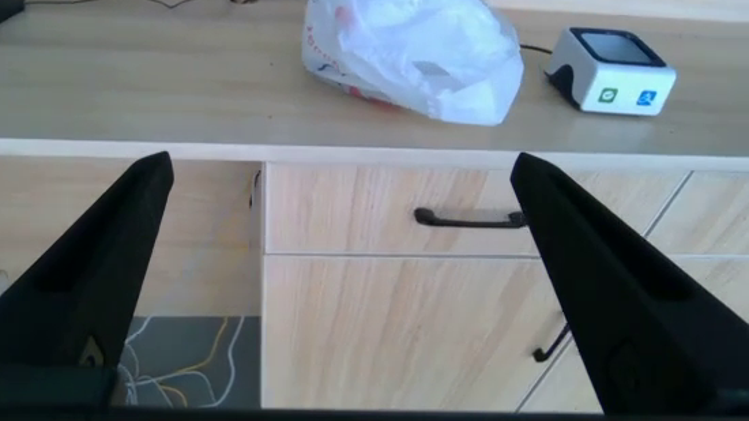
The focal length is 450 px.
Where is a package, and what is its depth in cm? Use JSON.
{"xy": [409, 41], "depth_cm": 38.2}
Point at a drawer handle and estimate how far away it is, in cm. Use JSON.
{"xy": [426, 218], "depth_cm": 48.6}
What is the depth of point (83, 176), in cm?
101.3
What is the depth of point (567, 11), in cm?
86.2
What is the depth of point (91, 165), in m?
0.990
